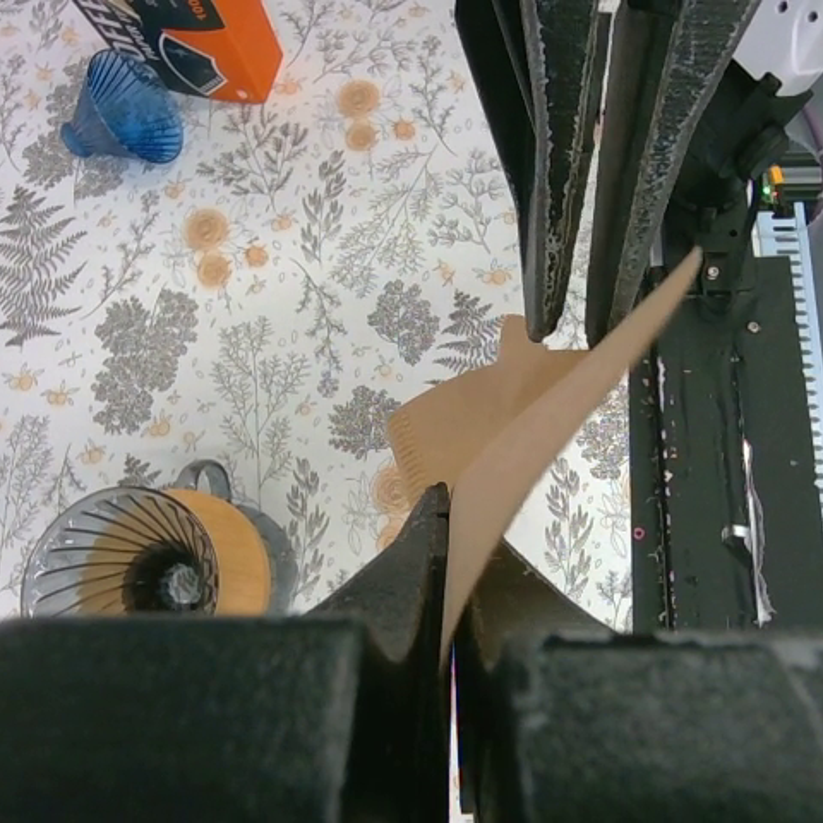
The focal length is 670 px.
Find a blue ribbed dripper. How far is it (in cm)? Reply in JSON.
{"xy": [120, 112], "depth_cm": 58.4}
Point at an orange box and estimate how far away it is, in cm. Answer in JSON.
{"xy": [194, 42], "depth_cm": 54.4}
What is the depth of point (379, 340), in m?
0.553
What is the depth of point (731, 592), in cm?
48.6
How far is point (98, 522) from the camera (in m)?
0.381
